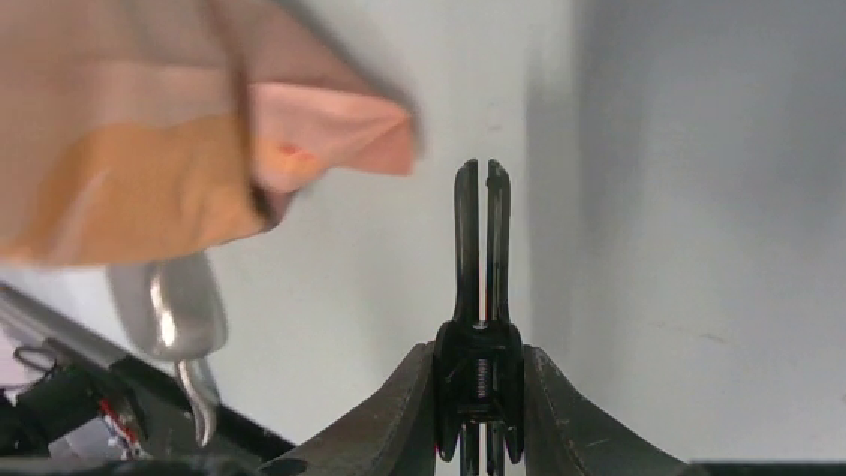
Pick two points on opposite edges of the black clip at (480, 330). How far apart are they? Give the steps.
True size ≈ 1.9 cm
Edges: (439, 331), (517, 330)
Apparent size = √((517 - 439)² + (331 - 330)²) = 78 px
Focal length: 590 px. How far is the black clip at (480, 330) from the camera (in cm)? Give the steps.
Depth = focal length · true size / apparent size = 590 · 1.9 / 78 = 14.4 cm
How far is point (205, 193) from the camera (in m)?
0.208
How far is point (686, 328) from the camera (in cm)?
19.4
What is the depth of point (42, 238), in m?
0.181
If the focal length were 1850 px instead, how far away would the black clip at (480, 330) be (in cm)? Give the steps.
Depth = focal length · true size / apparent size = 1850 · 1.9 / 78 = 45.1 cm
